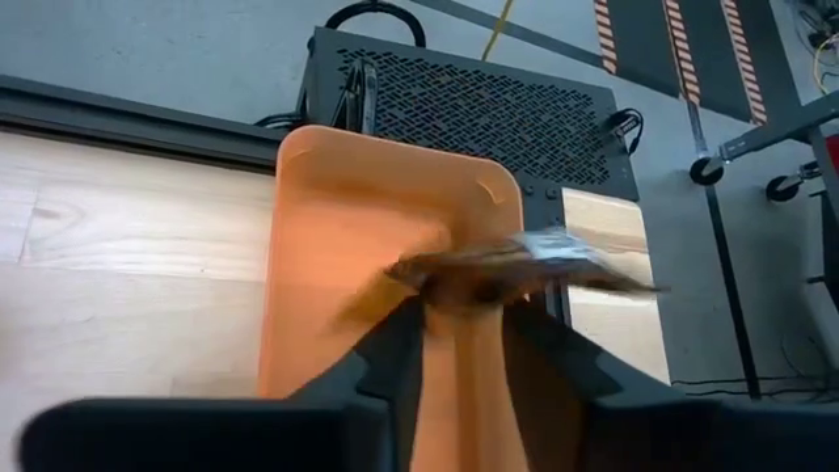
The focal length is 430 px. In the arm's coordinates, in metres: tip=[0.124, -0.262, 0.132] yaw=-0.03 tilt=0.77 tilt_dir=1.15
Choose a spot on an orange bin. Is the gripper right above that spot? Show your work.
Orange bin: at (328, 236)
Where the gripper would land: (350, 351)
Gap right in the image ≈ -0.018 m
Gap up in the image ≈ 0.063 m
Image right, in the arm's axes = (cos(yaw), sin(yaw)) = (cos(-0.03), sin(-0.03)) = (1.000, -0.030)
Image up, in the arm's axes = (-sin(yaw), cos(yaw)) = (0.030, 1.000)
Move = gap right × image right + gap up × image up = -0.018 × (1.000, -0.030) + 0.063 × (0.030, 1.000) = (-0.016, 0.064) m
Target = tip + move = (0.124, -0.262) + (-0.016, 0.064) = (0.108, -0.198) m
Distance to move = √((-0.016)² + 0.064²) = 0.066 m
Lined up (within 0.02 m)? 0.066 ≥ 0.02, so no
